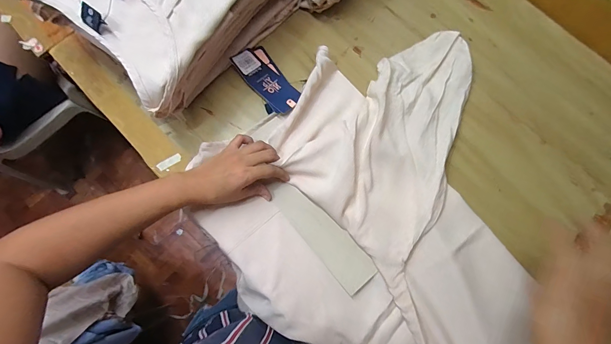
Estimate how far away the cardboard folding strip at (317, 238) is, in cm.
41.2
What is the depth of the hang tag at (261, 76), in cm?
45.5
